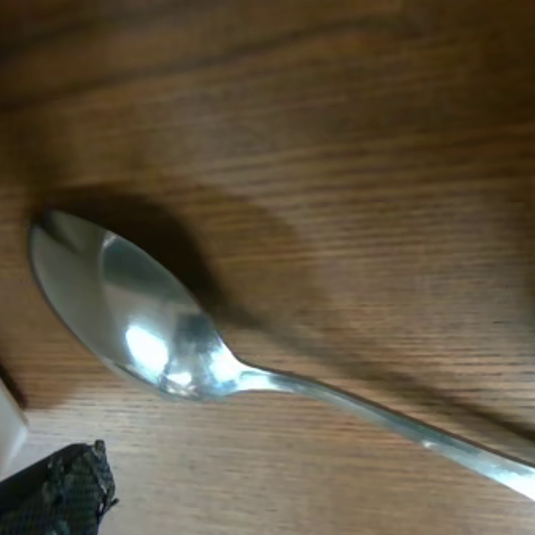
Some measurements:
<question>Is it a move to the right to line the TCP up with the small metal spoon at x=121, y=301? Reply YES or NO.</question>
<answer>NO</answer>
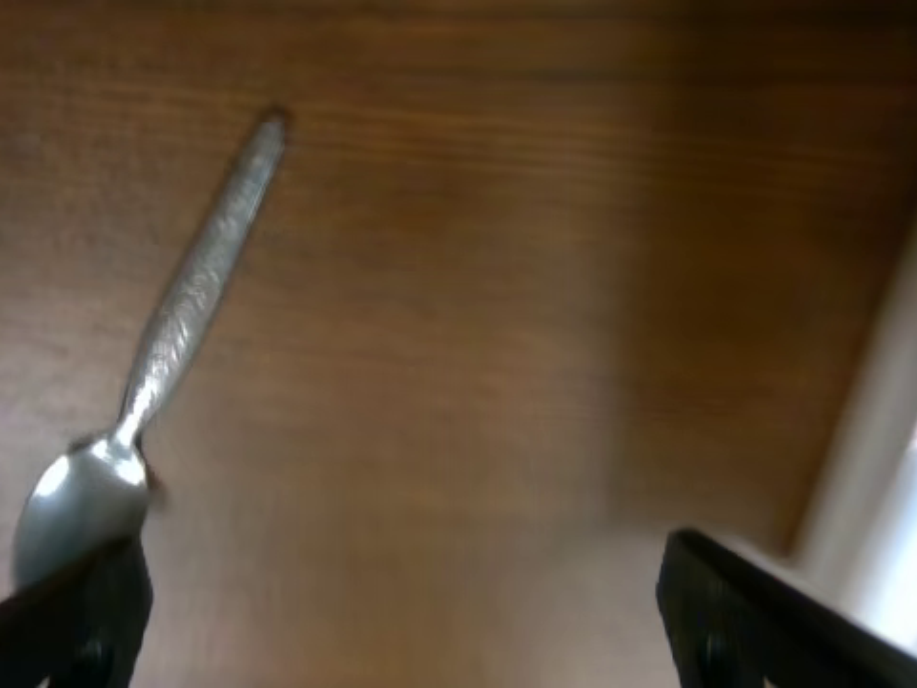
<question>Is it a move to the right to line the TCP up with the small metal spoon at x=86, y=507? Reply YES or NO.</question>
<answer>NO</answer>
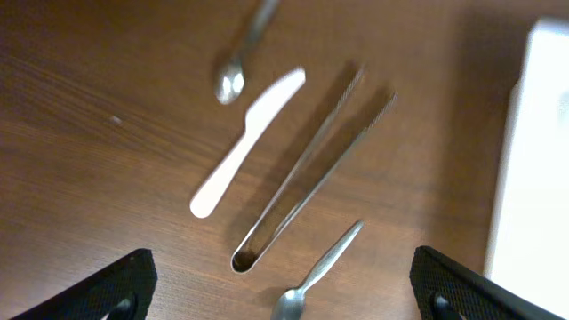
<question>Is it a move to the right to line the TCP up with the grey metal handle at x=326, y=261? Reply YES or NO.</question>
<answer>YES</answer>
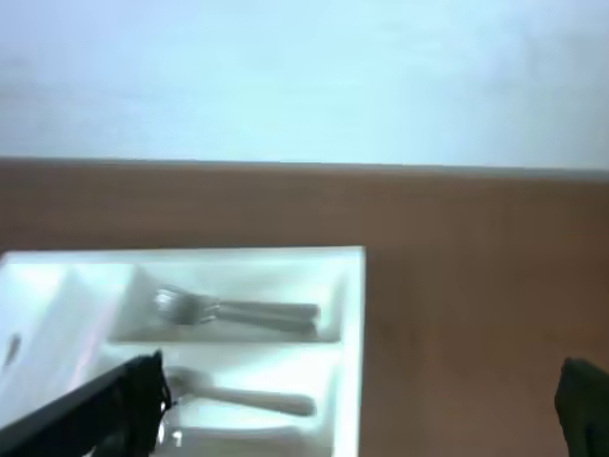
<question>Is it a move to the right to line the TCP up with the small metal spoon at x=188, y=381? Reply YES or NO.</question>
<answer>NO</answer>
